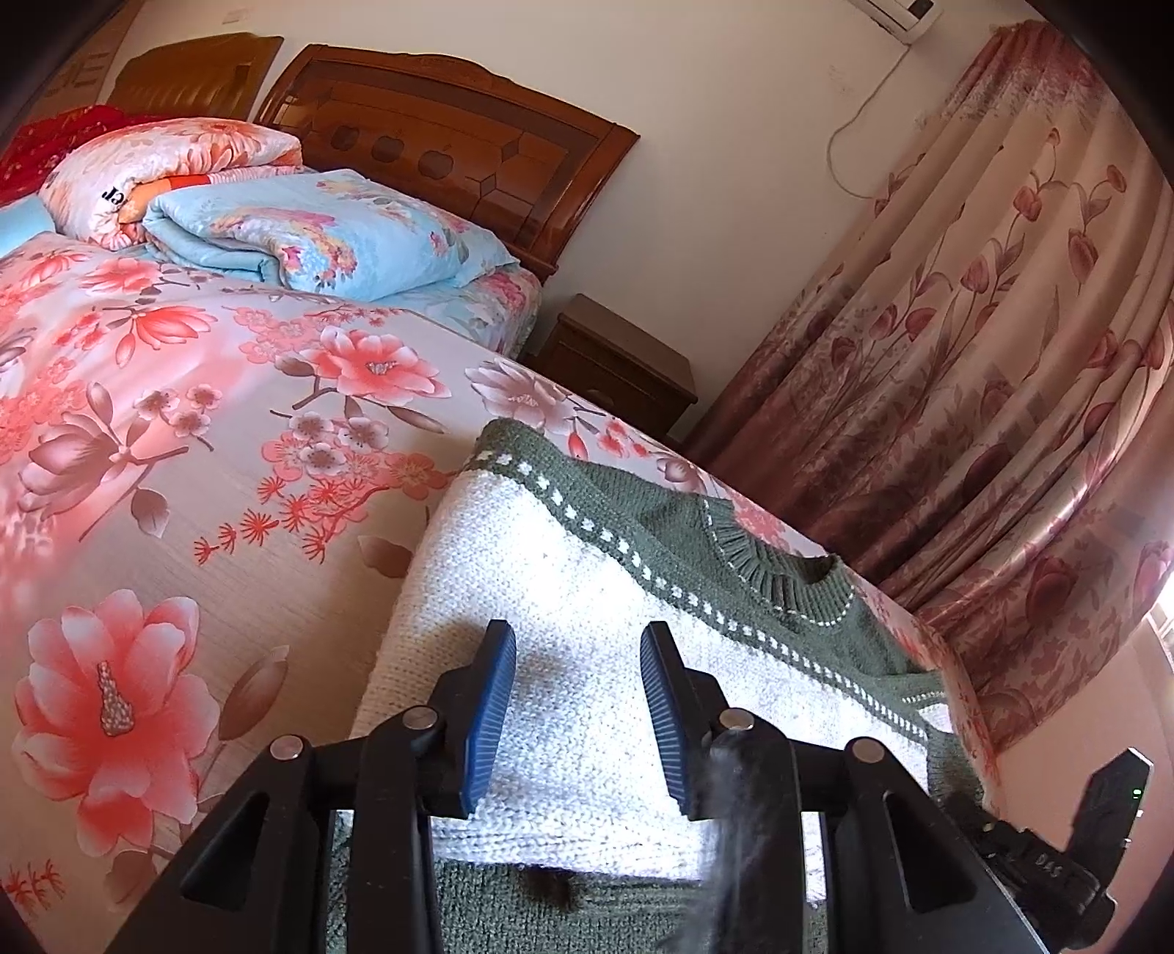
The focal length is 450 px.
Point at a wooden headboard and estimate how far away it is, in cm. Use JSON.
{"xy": [552, 170], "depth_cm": 112.3}
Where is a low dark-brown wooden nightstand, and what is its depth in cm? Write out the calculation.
Pixel: (593, 352)
Edge pixels: (553, 328), (687, 406)
Size in pixels = √((687 - 553)² + (406 - 328)²) = 155 px
True size ≈ 45.4 cm
Depth = focal length × true size / size in pixels = 450 × 45.4 / 155 = 131.8 cm
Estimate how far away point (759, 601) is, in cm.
24.4
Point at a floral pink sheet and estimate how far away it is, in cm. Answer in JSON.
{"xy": [226, 465], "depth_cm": 13.4}
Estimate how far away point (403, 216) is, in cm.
68.4
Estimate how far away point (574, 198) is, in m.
1.174
